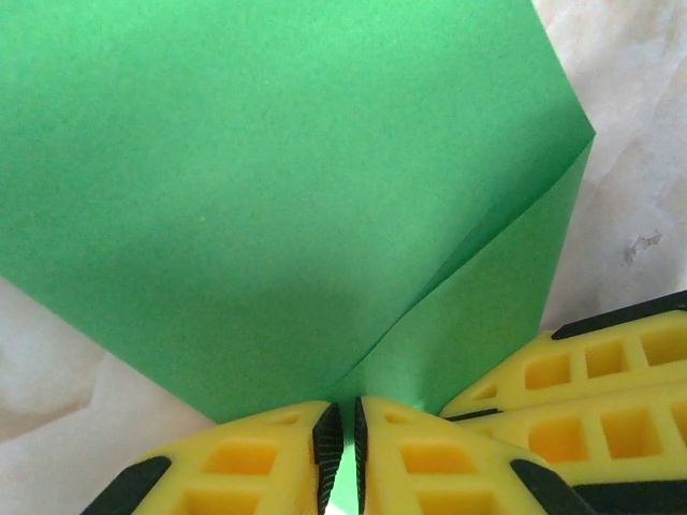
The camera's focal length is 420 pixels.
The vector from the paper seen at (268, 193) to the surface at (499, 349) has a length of 6.8 cm.
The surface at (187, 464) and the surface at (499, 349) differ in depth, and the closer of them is the surface at (187, 464).
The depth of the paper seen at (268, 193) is 7.2 cm.
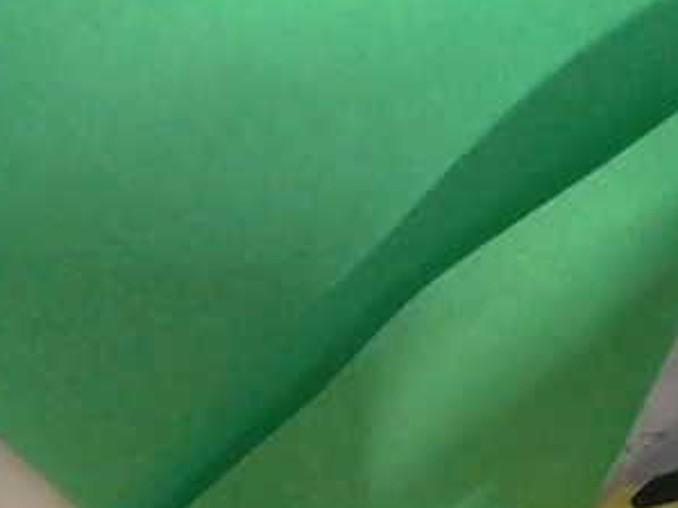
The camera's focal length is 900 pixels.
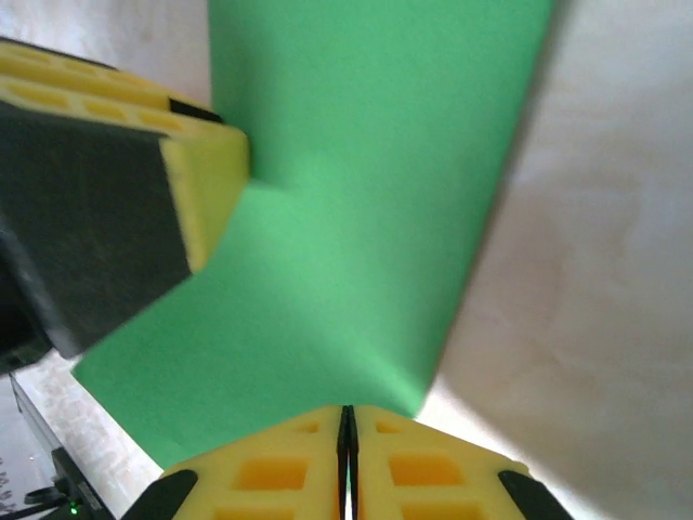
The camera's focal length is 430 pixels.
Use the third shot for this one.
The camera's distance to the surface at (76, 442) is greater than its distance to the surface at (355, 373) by 28.4 cm.
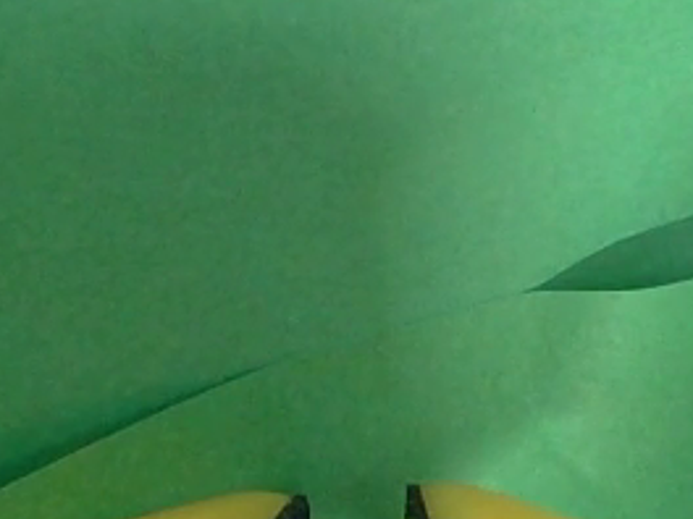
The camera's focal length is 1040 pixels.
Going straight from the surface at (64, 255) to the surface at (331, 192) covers 2.2 cm.
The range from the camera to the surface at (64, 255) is 7.4 cm.
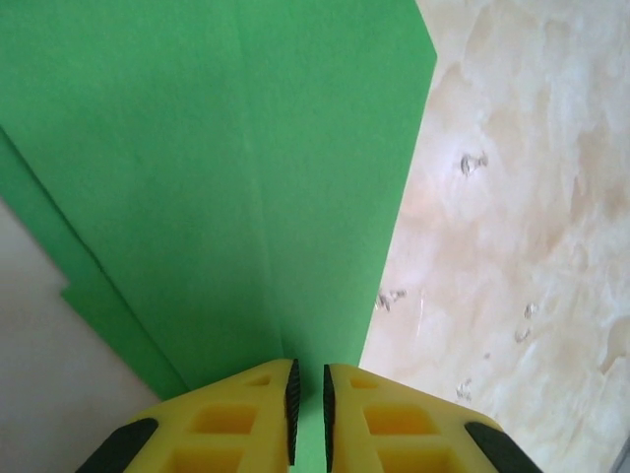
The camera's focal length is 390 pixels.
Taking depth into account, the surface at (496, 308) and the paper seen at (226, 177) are 11.3 cm apart.
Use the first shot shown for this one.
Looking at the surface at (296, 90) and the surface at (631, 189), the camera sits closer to the surface at (296, 90).
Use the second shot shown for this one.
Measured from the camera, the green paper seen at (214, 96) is 7.5 cm away.
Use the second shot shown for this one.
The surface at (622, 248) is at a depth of 10.4 cm.
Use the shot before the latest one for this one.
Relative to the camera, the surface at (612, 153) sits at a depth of 9.7 cm.
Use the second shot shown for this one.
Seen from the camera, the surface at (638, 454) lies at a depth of 12.4 cm.
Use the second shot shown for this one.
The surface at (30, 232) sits 7.1 cm from the camera.
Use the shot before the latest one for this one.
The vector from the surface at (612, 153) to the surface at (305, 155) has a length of 3.3 cm.
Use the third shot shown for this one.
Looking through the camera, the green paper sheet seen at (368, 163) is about 9.8 cm away.
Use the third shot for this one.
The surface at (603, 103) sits 6.6 cm from the camera.
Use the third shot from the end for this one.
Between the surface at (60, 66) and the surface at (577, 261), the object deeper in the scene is the surface at (60, 66).
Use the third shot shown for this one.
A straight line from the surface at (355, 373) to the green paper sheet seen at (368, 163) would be 5.6 cm long.
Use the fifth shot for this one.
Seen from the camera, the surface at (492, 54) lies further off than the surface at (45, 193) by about 6.1 cm.
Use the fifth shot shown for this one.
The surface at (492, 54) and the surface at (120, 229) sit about 12.5 cm from each other.
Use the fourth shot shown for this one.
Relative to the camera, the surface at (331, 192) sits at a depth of 8.4 cm.
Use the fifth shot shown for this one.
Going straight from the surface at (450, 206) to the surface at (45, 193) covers 10.6 cm.
